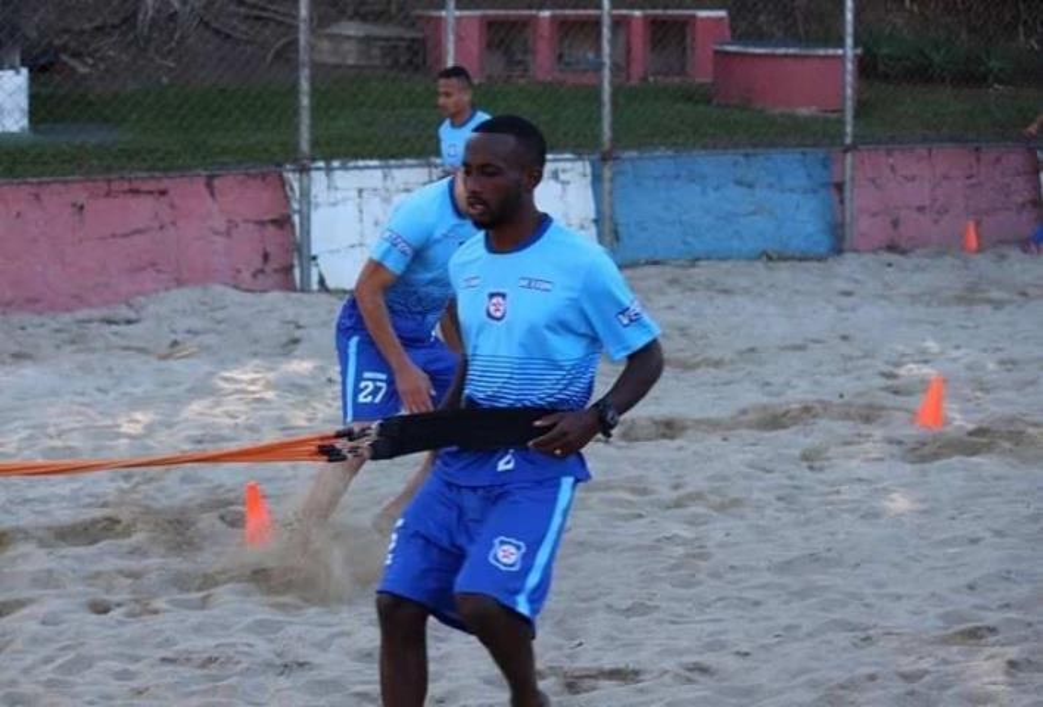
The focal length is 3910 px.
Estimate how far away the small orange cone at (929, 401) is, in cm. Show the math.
Edges: (935, 375), (934, 429)
True size ≈ 26.1 cm
Size in pixels = sqrt((935 - 934)^2 + (429 - 375)^2) = 54 px
Depth = focal length * true size / size in pixels = 3910 * 26.1 / 54 = 1889.8 cm
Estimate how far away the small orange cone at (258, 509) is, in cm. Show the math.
Edges: (256, 482), (256, 545)
True size ≈ 23.9 cm
Size in pixels = 545 - 482 = 63 px
Depth = focal length * true size / size in pixels = 3910 * 23.9 / 63 = 1483.3 cm
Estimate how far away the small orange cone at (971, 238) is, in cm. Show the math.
Edges: (971, 219), (971, 253)
True size ≈ 26.9 cm
Size in pixels = 253 - 219 = 34 px
Depth = focal length * true size / size in pixels = 3910 * 26.9 / 34 = 3093.5 cm
